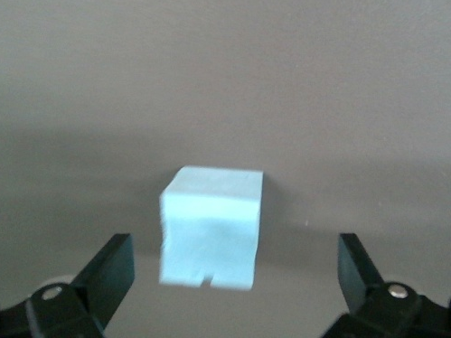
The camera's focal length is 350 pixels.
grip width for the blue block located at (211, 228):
6.2 cm.
